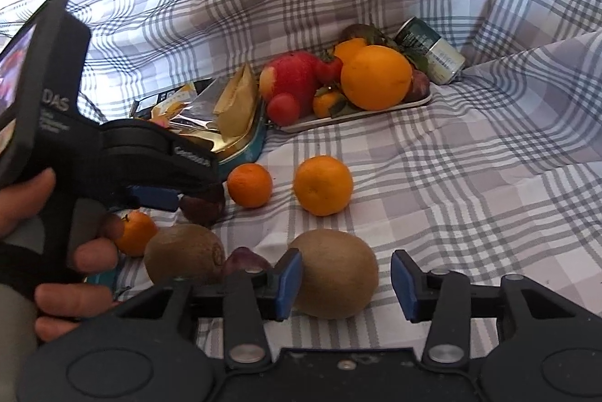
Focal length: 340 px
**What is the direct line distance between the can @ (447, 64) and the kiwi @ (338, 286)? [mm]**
About 337 millimeters.

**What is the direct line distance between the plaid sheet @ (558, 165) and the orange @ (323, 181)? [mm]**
About 194 millimeters.

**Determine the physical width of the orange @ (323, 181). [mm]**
About 43 millimeters.

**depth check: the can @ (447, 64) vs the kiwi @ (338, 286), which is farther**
The can.

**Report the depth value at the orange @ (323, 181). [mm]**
About 241 millimeters.

